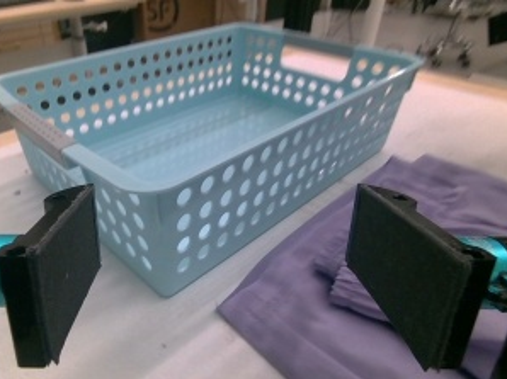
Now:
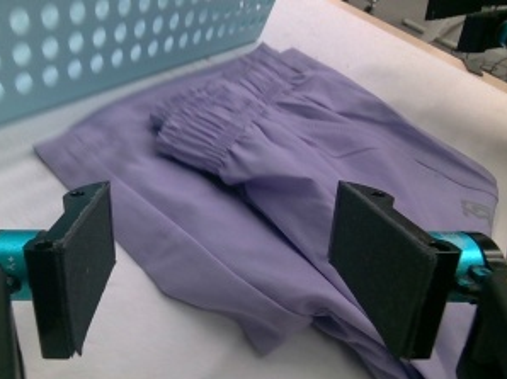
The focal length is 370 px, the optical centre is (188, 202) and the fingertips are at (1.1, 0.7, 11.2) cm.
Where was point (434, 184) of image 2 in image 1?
out of view
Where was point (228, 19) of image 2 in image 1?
[357, 144]
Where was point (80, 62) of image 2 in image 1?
[244, 221]
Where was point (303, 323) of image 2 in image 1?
out of view
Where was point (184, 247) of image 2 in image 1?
out of view
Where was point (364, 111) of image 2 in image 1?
out of view
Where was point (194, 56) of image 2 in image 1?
[329, 183]
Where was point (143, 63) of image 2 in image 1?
[290, 204]
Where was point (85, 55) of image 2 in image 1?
[248, 215]
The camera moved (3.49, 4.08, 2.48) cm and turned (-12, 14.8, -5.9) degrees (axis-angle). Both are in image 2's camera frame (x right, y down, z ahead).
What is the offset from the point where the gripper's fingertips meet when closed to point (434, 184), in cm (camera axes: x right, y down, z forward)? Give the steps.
Match in image 1: out of view, so can't triangulate
Depth by eye ≈ 23.7 cm
Right of the camera ≈ 15.9 cm
Down from the camera ≈ -1.2 cm
Offset = (right, down, depth) − fingertips = (15.9, -1.2, 23.7) − (1.1, 0.7, 11.2) = (14.8, -1.9, 12.5) cm
Would the fingertips close on that exact spot? no
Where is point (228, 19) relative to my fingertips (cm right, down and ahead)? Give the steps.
Match in image 1: (357, 144)
Lens distortion: small
Corrected for the turn = (357, 144) rotated by (12, -14.8, 5.9) degrees = (265, 82)
Shift in y = 82 − 19 = 63 px
Pixels from centre = 82 − 202 = -120 px
Depth = (focal length × move down − pixels from centre × move ahead) / shift = (370 × 4.08 − (-120) × 2.48) / 63 = (1509.6 − (-297.6)) / 63 = 1807.2 / 63 = 28.7 cm
Right of the camera = (x − centre x) × depth / focal length = (228 − 188) × 28.7 / 370 = 3.1 cm
Down from the camera = (y − centre y) × depth / focal length = (19 − 202) × 28.7 / 370 = -14.2 cm
Offset = (right, down, depth) − fingertips = (3.1, -14.2, 28.7) − (1.1, 0.7, 11.2) = (2.0, -14.9, 17.5) cm
Would the fingertips close on that exact spot? no
